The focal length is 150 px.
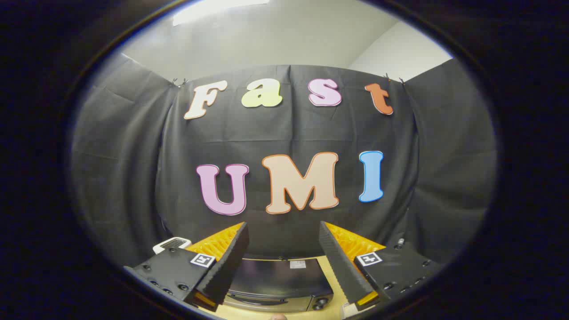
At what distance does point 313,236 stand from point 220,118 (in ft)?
2.902

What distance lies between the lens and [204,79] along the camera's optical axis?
2.425 ft

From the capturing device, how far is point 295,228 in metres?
0.669

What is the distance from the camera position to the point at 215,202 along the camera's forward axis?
0.658 m

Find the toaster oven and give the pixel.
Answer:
[278, 278]

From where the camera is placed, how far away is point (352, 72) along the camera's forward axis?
2.497ft

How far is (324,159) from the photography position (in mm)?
693

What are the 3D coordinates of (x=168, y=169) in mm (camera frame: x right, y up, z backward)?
(-717, -25, -664)

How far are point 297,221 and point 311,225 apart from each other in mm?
78

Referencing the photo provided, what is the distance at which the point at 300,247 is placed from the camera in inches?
26.05

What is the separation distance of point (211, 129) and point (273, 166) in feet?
1.371

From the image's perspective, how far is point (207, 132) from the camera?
2.278ft

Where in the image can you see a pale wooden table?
(326,269)

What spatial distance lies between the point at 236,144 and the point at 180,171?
38.8 centimetres

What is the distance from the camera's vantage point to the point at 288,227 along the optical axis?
0.667 meters

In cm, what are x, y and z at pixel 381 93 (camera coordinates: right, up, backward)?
(65.7, 58.6, -74.0)

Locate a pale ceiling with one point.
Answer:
(275, 39)
